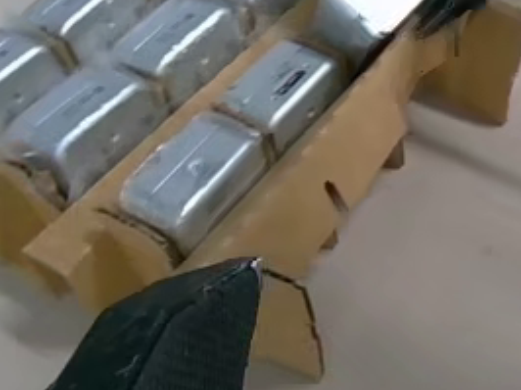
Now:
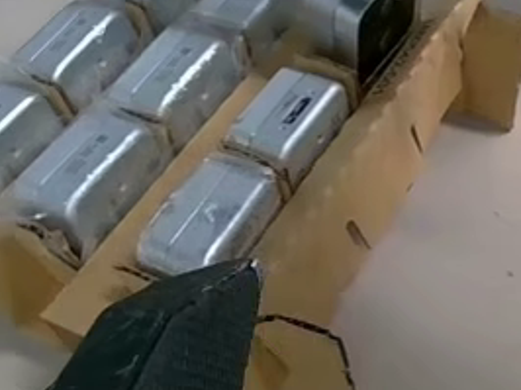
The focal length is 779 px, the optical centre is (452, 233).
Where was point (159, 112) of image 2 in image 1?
[157, 70]
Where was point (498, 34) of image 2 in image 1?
[496, 28]
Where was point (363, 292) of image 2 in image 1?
[341, 259]
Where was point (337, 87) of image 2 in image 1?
[332, 63]
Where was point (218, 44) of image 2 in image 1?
[222, 12]
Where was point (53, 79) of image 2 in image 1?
[61, 33]
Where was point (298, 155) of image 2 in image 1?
[287, 124]
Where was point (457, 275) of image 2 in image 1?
[434, 249]
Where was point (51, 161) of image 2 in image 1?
[49, 107]
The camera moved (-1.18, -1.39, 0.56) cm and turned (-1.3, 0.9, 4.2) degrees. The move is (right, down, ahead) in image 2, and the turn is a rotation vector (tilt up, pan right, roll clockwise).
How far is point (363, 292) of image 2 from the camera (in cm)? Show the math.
Match in image 1: (341, 259)
Lens distortion: small
With the camera's turn undone = (341, 259) rotated by (1.3, -0.9, -4.2) degrees = (330, 250)
Disparity in y = 250 − 292 = -42 px
Pixels from centre = 250 − 233 = 17 px
Depth = (focal length × move down − pixels from centre × move ahead) ÷ disparity = (779 × (-1.39) − 17 × 0.56) ÷ (-42) = (-1082.81 − 9.52) ÷ (-42) = -1092.33 ÷ (-42) = 26.0 cm
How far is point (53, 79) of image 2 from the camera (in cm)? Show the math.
Match in image 1: (61, 33)
Lens distortion: small
With the camera's turn undone = (61, 33) rotated by (1.3, -0.9, -4.2) degrees = (29, 42)
Disparity in y = 42 − 79 = -37 px
Pixels from centre = 42 − 233 = -191 px
Depth = (focal length × move down − pixels from centre × move ahead) ÷ disparity = (779 × (-1.39) − (-191) × 0.56) ÷ (-37) = (-1082.81 − (-106.96)) ÷ (-37) = -975.85 ÷ (-37) = 26.4 cm
